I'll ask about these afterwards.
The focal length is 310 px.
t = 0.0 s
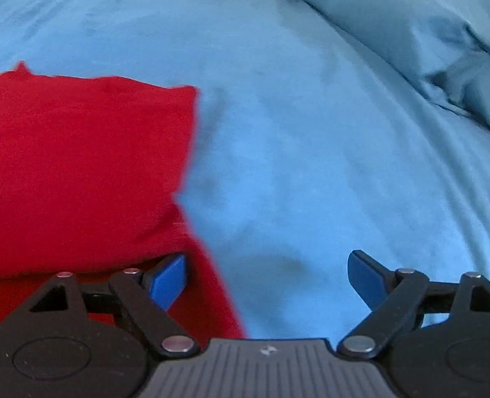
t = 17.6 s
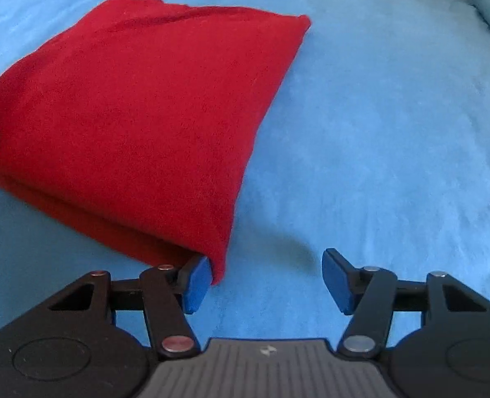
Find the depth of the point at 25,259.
133 millimetres
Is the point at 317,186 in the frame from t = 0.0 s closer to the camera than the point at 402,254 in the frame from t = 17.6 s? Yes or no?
No
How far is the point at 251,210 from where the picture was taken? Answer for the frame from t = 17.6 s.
171 millimetres
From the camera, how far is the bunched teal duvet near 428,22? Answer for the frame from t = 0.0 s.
275 millimetres
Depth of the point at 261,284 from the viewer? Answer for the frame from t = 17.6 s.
147 millimetres
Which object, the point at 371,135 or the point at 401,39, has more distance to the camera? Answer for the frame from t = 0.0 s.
The point at 401,39
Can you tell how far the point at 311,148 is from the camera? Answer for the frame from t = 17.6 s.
209 millimetres
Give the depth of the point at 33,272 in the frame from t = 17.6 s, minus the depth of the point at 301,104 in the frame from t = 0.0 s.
-152 millimetres
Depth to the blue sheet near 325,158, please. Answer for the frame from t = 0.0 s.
233 millimetres
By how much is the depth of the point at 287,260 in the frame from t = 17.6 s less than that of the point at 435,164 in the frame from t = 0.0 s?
93 millimetres
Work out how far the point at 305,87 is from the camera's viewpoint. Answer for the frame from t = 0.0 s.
304 millimetres
